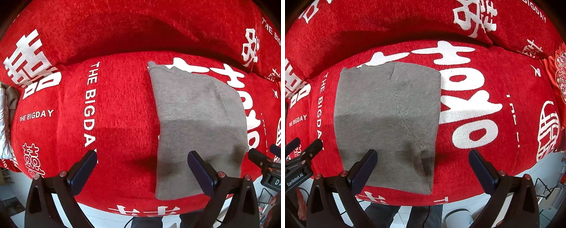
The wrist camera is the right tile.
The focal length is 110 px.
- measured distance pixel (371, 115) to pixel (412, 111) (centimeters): 7.4
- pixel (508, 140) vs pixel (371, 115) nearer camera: pixel (371, 115)
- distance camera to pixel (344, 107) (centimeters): 17.6
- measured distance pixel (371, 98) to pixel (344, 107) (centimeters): 6.8
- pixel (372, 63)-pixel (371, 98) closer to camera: pixel (371, 98)
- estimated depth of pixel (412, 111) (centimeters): 16.6
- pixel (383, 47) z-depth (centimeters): 25.1
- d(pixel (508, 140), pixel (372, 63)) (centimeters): 41.2
